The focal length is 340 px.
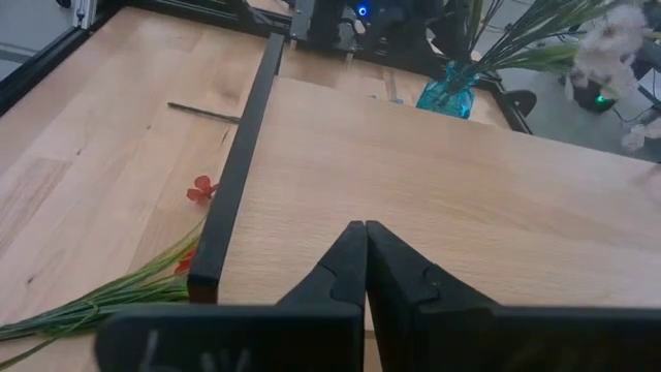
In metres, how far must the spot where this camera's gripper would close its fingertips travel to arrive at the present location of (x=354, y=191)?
0.10

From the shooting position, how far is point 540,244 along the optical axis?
21.6 centimetres

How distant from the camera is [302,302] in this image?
0.06 meters

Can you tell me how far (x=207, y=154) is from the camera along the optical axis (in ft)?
1.29

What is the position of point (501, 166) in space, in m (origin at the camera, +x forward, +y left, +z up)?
(0.264, -0.135, 0.014)

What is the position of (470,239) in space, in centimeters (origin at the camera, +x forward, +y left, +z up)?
(20.4, -8.6, -3.4)

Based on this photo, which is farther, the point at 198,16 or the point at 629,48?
the point at 198,16

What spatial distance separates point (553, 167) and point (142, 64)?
1.717 ft

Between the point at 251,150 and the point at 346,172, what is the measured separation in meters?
0.07

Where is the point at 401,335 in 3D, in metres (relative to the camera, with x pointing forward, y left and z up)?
(0.068, -0.015, -0.031)

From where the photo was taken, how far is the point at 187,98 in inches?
17.72

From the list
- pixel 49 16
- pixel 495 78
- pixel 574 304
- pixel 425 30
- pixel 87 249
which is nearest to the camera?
pixel 574 304

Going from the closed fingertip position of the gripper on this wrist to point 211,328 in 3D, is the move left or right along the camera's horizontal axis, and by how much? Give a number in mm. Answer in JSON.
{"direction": "left", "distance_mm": 22}

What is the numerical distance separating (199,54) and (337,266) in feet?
1.79

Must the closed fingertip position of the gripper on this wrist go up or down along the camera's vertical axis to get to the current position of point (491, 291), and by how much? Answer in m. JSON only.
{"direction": "down", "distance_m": 0.040}

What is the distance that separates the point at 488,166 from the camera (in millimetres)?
259

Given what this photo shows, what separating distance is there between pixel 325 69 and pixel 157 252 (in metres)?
0.42

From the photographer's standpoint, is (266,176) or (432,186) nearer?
(266,176)

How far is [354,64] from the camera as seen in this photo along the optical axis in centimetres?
63.1

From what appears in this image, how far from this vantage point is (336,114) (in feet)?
0.84

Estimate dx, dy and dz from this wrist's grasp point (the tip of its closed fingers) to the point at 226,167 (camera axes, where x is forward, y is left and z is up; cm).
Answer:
(4.2, 5.8, 2.6)

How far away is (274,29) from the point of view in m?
0.61

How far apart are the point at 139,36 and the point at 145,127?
22.2 centimetres

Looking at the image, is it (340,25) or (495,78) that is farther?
(495,78)

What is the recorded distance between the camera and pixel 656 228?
25.9 centimetres

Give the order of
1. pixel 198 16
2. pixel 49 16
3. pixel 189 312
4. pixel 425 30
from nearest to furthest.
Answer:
pixel 189 312, pixel 425 30, pixel 49 16, pixel 198 16

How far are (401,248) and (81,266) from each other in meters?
0.30
